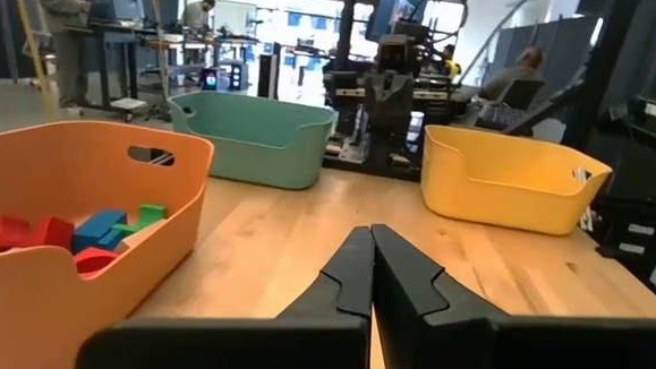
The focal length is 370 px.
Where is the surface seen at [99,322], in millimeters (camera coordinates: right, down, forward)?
(-170, 103, 273)

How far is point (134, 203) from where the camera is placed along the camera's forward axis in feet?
1.46

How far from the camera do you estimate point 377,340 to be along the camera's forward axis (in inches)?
12.66

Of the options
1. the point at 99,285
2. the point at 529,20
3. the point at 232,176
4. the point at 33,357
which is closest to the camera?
the point at 33,357

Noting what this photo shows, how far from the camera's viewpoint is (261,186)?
623mm

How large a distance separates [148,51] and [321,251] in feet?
15.81

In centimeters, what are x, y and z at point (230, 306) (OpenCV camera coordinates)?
(-9.1, 11.4, 34.2)

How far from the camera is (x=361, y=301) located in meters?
0.06

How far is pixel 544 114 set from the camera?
0.67 meters

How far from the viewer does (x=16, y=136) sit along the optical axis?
0.36 meters

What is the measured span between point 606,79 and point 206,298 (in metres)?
0.73

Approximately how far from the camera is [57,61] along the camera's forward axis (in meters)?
3.78

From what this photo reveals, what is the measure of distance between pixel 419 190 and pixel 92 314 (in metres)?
0.56

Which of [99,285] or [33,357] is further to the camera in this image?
[99,285]

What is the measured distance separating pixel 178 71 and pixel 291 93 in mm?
1459

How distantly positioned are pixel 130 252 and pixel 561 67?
418.3 cm

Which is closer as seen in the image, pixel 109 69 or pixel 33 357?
pixel 33 357

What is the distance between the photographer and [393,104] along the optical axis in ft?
1.79

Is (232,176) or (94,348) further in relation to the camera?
(232,176)

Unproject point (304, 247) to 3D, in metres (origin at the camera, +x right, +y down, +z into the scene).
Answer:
(-0.029, 0.078, 0.458)

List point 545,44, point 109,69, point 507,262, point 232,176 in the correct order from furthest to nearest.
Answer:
1. point 109,69
2. point 545,44
3. point 232,176
4. point 507,262

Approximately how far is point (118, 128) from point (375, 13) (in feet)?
3.00

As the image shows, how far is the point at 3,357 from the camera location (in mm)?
212
